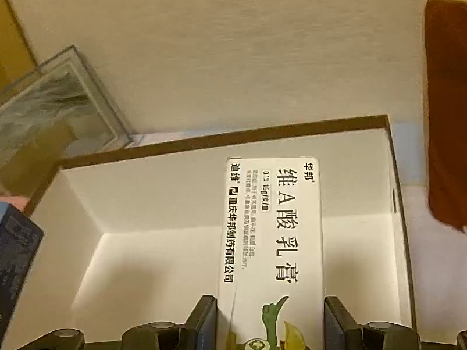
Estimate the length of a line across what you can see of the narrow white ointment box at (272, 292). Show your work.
Real size ≈ 3.4 cm
Edge pixels: (220, 292), (324, 292)
Apparent size = 324 - 220 = 104 px
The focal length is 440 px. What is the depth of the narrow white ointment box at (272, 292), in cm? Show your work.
Distance = focal length × real size / apparent size = 440 × 3.4 / 104 = 14.4 cm
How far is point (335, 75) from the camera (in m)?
0.510
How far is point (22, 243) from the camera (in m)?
0.243
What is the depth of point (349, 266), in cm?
39.0
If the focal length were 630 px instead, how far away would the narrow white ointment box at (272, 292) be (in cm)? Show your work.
Distance = focal length × real size / apparent size = 630 × 3.4 / 104 = 20.6 cm
